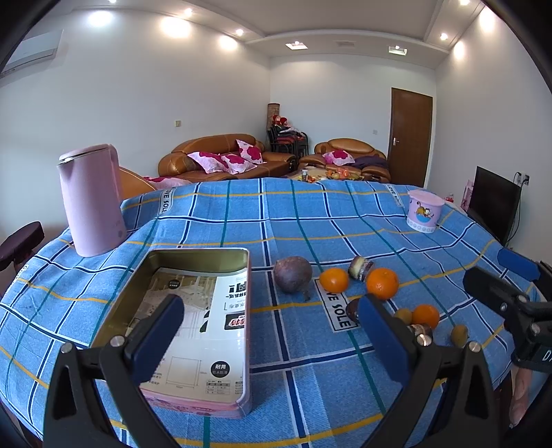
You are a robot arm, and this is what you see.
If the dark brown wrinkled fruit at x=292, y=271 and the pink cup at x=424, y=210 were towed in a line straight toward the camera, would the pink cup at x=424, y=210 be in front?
No

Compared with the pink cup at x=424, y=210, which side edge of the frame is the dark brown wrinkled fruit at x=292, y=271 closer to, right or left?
Left

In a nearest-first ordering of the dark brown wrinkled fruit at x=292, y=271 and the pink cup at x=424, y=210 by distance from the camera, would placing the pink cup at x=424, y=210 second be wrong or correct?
Correct

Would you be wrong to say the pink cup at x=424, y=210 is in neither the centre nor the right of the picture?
Yes

